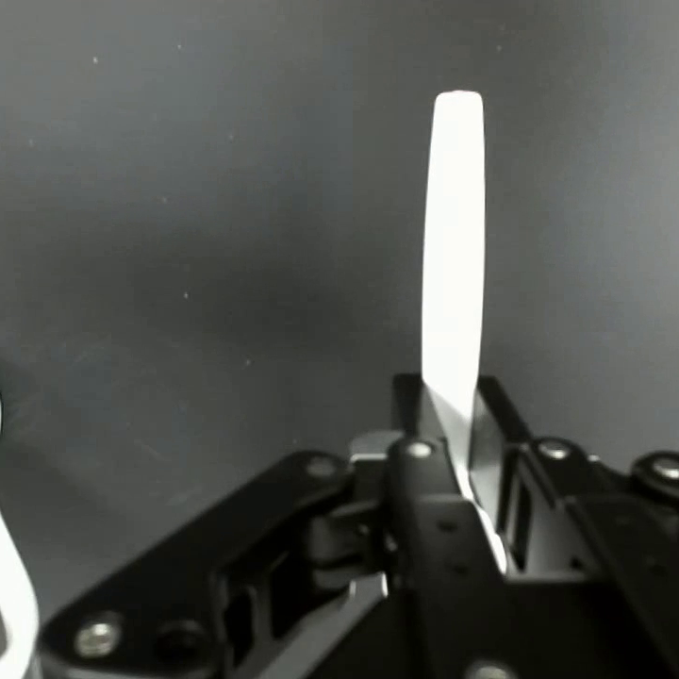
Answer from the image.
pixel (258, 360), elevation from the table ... 0.000 m
